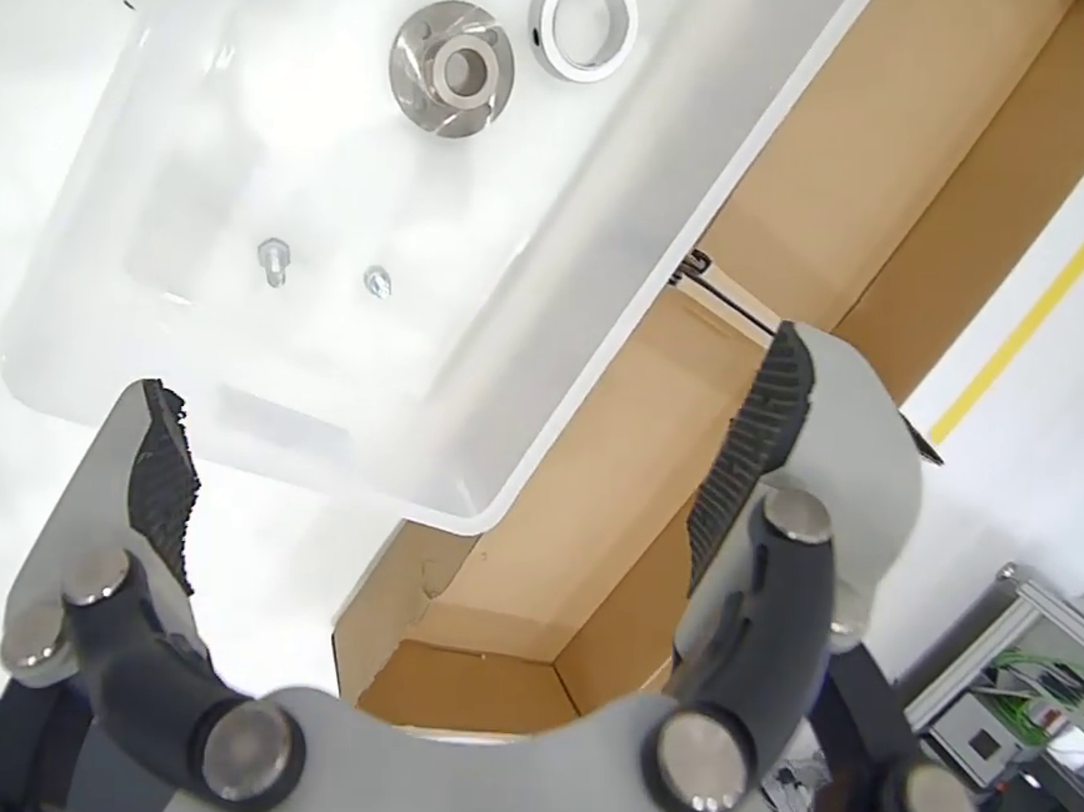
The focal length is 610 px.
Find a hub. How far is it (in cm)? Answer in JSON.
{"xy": [450, 66], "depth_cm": 25.5}
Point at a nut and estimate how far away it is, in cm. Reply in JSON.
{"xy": [375, 277], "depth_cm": 30.1}
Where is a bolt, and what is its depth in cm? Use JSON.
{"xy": [275, 257], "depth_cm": 28.2}
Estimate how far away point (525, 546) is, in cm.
42.5
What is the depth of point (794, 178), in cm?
34.8
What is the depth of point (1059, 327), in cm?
170.0
